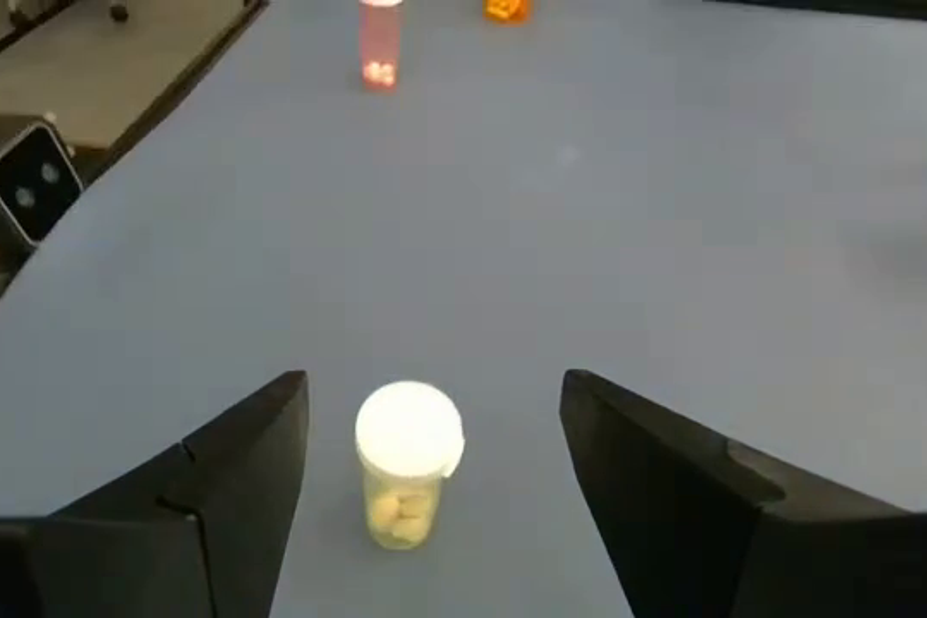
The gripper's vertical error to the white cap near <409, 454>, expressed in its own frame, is 24 mm down.
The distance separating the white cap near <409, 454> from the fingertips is 30 mm.
